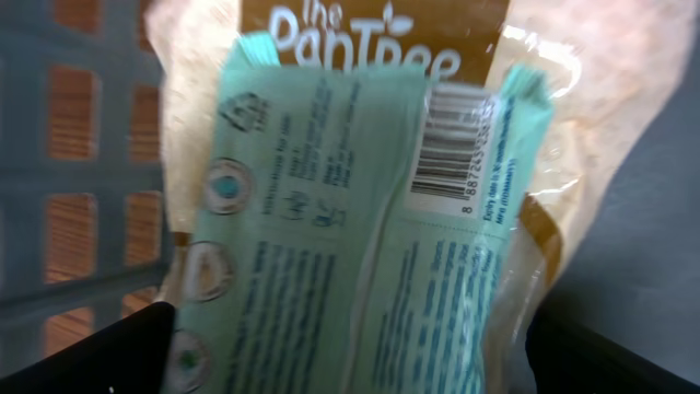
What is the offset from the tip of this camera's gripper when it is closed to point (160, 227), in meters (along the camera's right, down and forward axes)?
(-0.067, -0.023, 0.030)

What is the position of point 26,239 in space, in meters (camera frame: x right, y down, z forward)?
(-0.086, 0.011, 0.093)

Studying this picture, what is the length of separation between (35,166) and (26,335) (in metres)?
0.046

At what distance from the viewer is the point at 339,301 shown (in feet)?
0.250

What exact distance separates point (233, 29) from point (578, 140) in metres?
0.097

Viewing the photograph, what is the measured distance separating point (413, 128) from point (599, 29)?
54mm

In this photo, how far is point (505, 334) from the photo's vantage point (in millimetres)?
89

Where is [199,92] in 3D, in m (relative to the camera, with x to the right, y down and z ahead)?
(-0.041, -0.028, 0.096)

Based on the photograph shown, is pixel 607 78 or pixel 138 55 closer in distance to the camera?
pixel 607 78

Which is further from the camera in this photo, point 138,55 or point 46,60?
point 138,55

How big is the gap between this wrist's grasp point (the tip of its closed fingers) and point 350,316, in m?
0.022

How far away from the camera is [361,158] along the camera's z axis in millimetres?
80

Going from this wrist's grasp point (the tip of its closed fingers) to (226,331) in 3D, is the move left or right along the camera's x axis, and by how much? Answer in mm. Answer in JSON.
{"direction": "left", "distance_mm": 26}

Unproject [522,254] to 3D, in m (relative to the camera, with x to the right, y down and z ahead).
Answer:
(0.044, 0.014, 0.090)

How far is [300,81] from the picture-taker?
3.29 inches

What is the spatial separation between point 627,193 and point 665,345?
4.3 centimetres

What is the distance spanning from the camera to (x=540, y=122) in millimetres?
77

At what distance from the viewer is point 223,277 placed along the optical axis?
7.8 centimetres

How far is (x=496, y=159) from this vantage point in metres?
0.077

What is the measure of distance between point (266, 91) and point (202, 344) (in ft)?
0.191

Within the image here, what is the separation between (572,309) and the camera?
0.341 ft

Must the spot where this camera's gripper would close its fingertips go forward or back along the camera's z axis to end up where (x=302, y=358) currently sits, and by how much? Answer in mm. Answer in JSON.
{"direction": "back", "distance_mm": 20}

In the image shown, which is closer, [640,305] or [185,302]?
[185,302]

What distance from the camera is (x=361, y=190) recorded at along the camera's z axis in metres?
0.079
